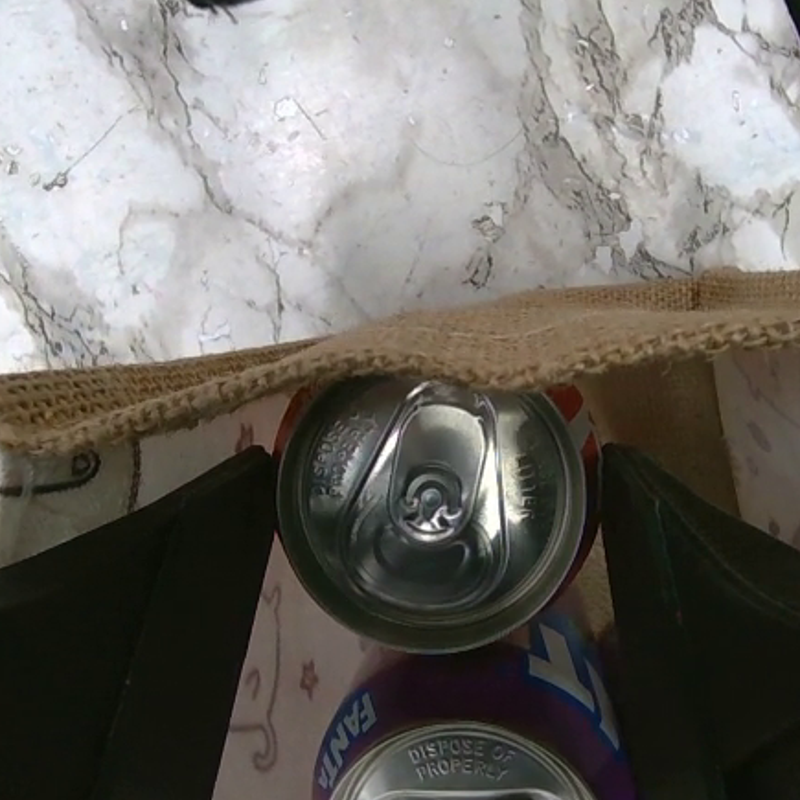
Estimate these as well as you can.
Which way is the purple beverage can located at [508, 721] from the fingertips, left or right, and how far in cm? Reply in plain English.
Maybe 1.3 cm to the right.

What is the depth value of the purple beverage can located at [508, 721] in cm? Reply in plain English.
13.1 cm from the camera.

